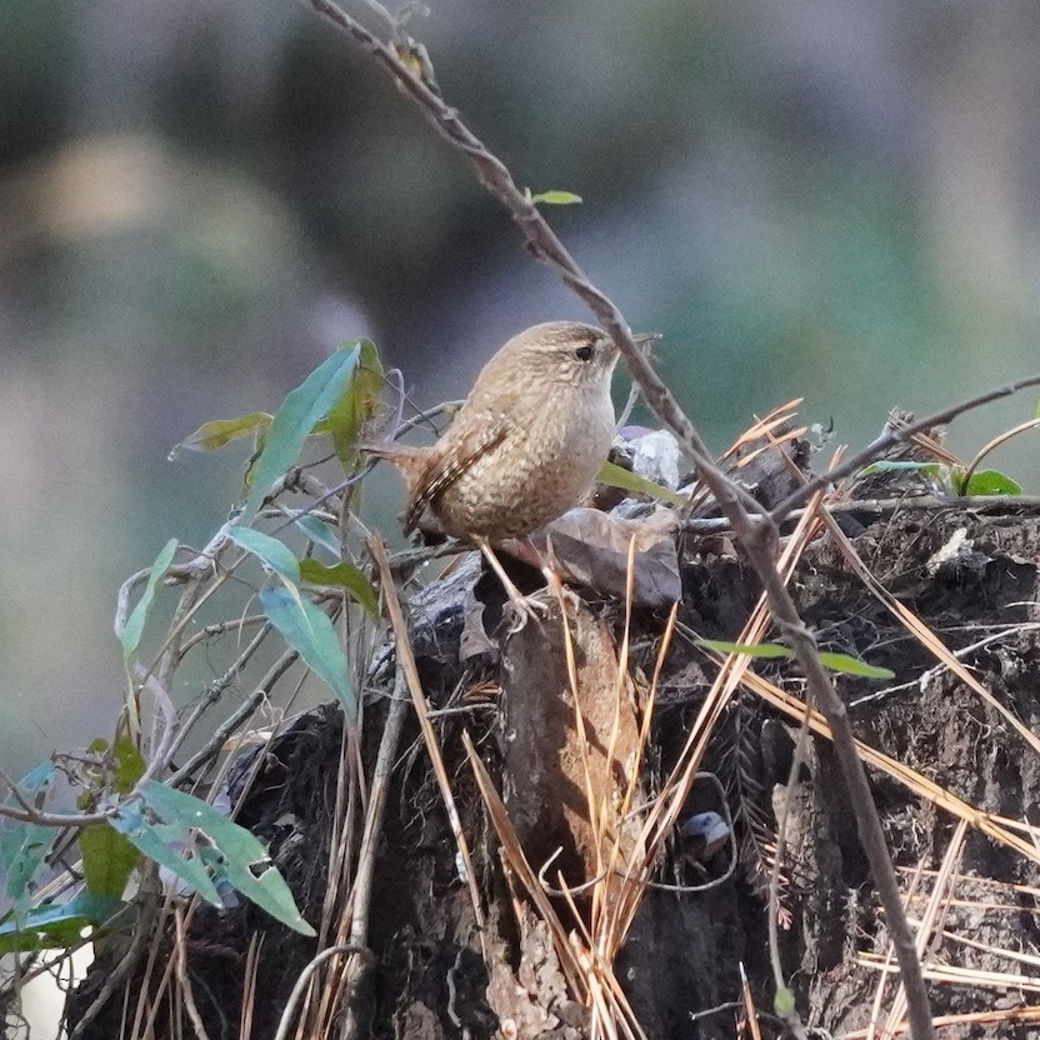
Prompt: Width of the small brown wren please. Answer in centimeters.
Response: 4.8cm wide.

Prompt: Depth estimate for the green leaf at (x=229, y=853), please. Answer in centimeters.
Response: It's about 34.9cm away.

Prompt: what length is the green leaf at (x=229, y=853)
Answer in centimeters.
Response: 5.5cm or so.

Prompt: How long is the pointed green leaf at (x=299, y=424) in actual size? Answer in centimeters.
Response: That's around 5.6cm.

